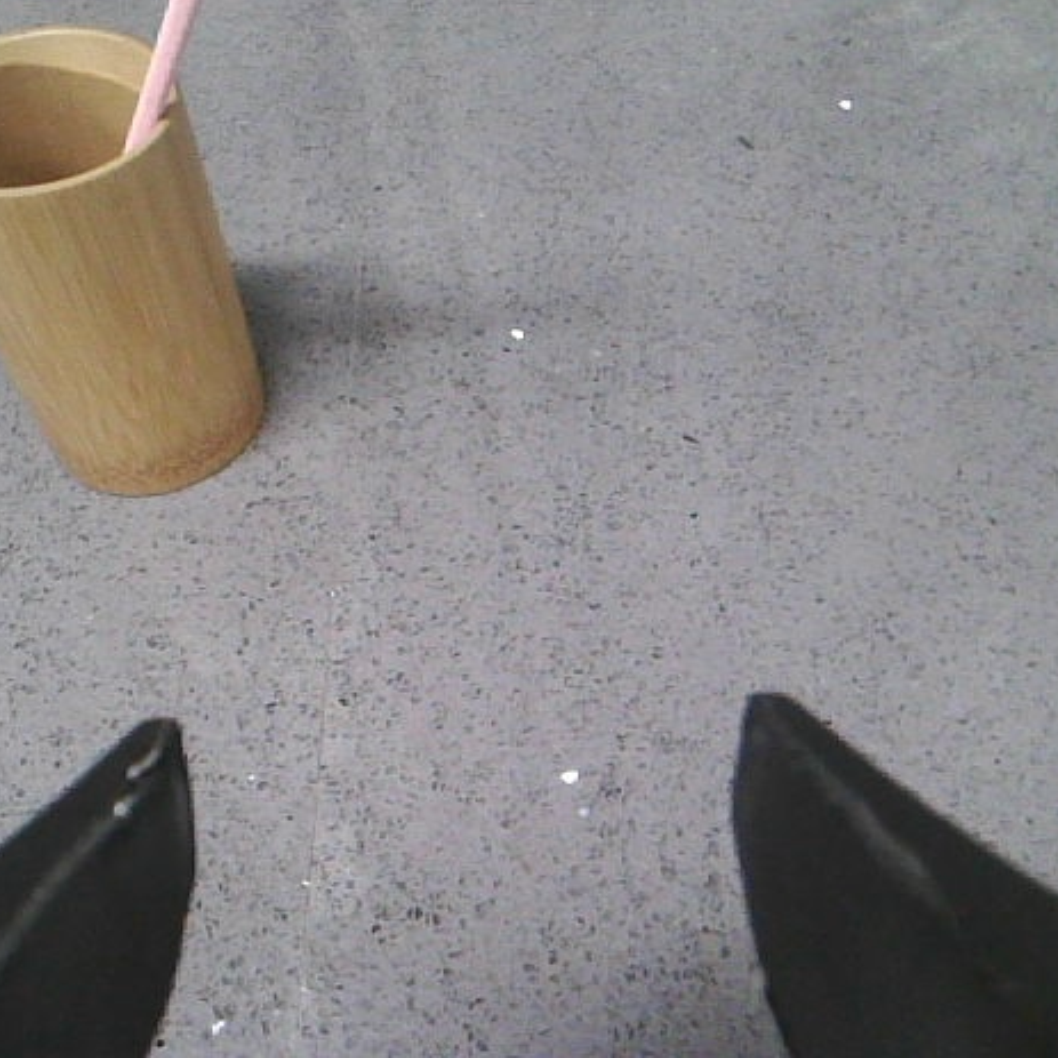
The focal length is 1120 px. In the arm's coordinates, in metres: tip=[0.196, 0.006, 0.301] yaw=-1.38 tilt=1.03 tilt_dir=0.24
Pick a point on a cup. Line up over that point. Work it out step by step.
Cup: at (87, 257)
Going straight down, the gripper lands: below the image
Gap right in the image ≈ -0.110 m
Gap up in the image ≈ 0.189 m
Image right, in the arm's axes = (cos(yaw), sin(yaw)) = (cos(-1.38), sin(-1.38)) = (0.190, -0.982)
Image up, in the arm's axes = (-sin(yaw), cos(yaw)) = (0.982, 0.190)
Move = gap right × image right + gap up × image up = -0.110 × (0.190, -0.982) + 0.189 × (0.982, 0.190) = (0.165, 0.144) m
Target = tip + move = (0.196, 0.006) + (0.165, 0.144) = (0.361, 0.150) m
Length of the move = √(0.165² + 0.144²) = 0.219 m
Lined up to begin with (within 0.02 m)? 0.219 ≥ 0.02, so no
